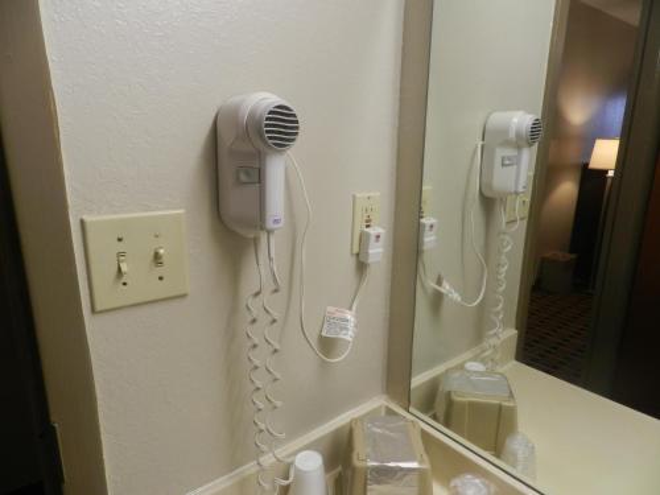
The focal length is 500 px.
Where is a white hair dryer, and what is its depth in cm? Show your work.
Pixel: (254, 161)
Edge pixels: (248, 236), (259, 93)
Size in the image = sqrt((259 - 248)^2 + (236 - 93)^2) = 143 px
True size ≈ 18.5 cm
Depth = focal length * true size / size in the image = 500 * 18.5 / 143 = 64.7 cm
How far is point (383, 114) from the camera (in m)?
0.847
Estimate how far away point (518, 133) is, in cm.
87.8
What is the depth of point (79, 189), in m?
0.578
